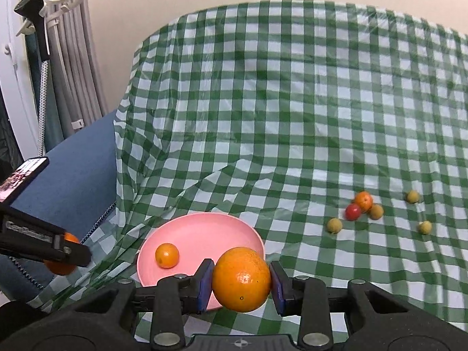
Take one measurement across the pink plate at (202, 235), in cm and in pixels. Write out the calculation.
True size ≈ 19.5 cm
Edge pixels: (138, 257), (254, 229)
Size in pixels = √((254 - 138)² + (257 - 229)²) = 119 px
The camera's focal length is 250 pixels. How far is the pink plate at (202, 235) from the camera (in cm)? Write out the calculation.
Depth = focal length × true size / size in pixels = 250 × 19.5 / 119 = 41.0 cm
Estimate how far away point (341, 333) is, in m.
0.277
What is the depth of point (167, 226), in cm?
43.1
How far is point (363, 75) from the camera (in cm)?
54.3
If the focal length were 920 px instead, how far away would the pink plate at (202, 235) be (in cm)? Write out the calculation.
Depth = focal length × true size / size in pixels = 920 × 19.5 / 119 = 150.8 cm
